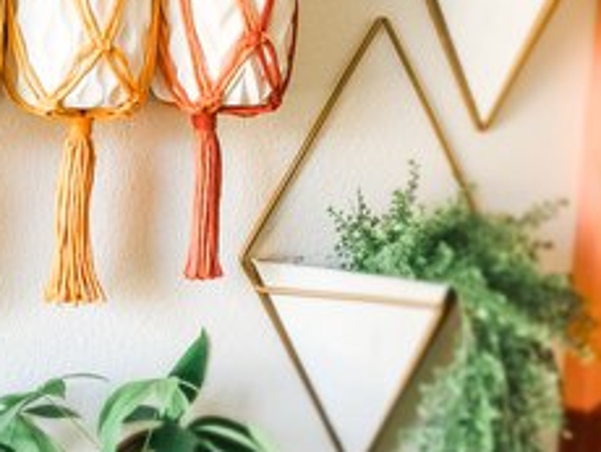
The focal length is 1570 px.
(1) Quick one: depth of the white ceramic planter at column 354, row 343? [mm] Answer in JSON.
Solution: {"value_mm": 1436}
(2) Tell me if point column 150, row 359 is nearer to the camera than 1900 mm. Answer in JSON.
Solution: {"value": true}
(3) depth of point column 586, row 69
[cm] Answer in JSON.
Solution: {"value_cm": 157.5}
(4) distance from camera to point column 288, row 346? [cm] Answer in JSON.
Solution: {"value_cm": 146.8}
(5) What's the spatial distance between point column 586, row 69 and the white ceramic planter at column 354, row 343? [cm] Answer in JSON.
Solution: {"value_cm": 38.7}
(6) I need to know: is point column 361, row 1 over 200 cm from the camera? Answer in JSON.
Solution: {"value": false}
